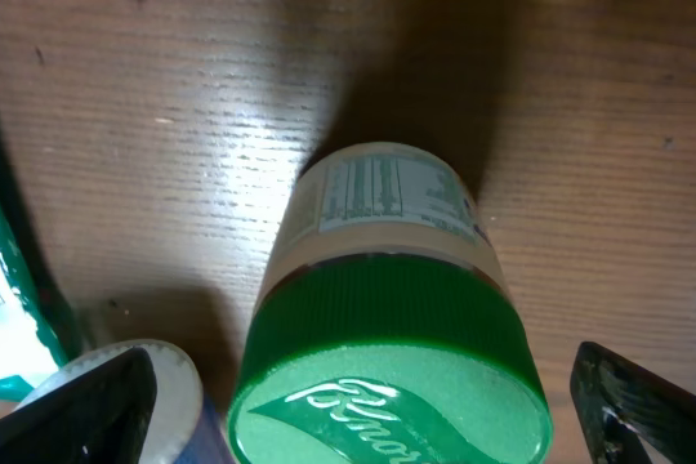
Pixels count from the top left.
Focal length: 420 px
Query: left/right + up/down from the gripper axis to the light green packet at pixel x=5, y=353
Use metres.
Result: left: 0.152, down: 0.052
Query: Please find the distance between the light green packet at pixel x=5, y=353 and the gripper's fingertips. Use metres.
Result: 0.174
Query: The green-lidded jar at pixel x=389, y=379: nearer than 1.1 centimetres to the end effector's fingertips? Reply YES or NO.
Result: NO
